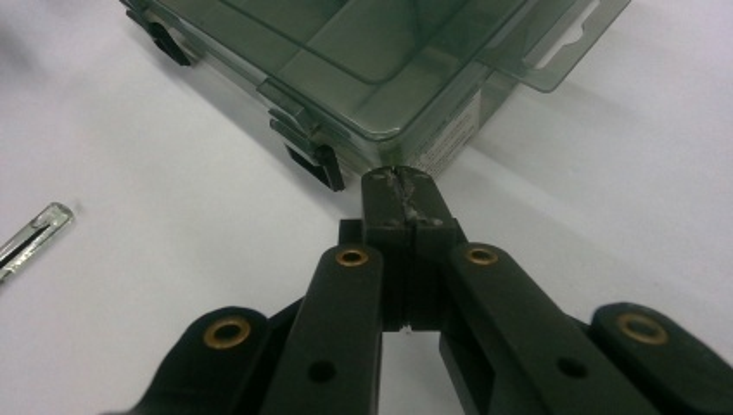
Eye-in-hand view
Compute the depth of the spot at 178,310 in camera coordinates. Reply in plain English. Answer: Looking through the camera, the spot at 178,310 is about 5.5 inches away.
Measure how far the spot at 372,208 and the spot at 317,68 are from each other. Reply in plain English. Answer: The distance separating the spot at 372,208 and the spot at 317,68 is roughly 2.0 inches.
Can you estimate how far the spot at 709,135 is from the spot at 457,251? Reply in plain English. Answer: The Euclidean distance from the spot at 457,251 to the spot at 709,135 measures 4.2 inches.
